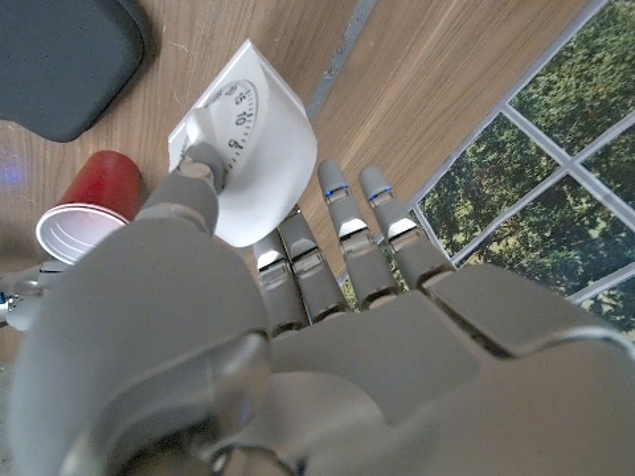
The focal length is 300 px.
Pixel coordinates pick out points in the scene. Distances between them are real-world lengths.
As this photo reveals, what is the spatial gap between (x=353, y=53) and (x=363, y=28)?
0.026 metres

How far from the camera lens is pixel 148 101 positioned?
1.204 ft

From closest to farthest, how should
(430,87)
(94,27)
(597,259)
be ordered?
(94,27), (597,259), (430,87)

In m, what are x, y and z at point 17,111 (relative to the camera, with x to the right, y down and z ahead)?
(-0.289, -0.112, 0.279)

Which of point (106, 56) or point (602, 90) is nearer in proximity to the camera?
point (106, 56)

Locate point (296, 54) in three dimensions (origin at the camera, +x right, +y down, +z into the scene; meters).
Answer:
(-0.026, -0.207, 0.369)

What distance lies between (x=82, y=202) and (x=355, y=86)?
0.359m

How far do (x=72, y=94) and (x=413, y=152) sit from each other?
1.524 ft

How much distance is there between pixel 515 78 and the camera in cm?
45.9

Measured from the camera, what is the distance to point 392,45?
1.267 ft

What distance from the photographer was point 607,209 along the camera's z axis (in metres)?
0.369

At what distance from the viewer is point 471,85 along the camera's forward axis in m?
0.451

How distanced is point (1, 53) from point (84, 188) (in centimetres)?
12.8

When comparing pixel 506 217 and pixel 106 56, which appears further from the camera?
pixel 506 217

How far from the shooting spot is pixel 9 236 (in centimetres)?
45.7

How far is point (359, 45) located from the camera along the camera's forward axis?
37.7cm

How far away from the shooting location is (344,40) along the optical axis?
0.369 metres

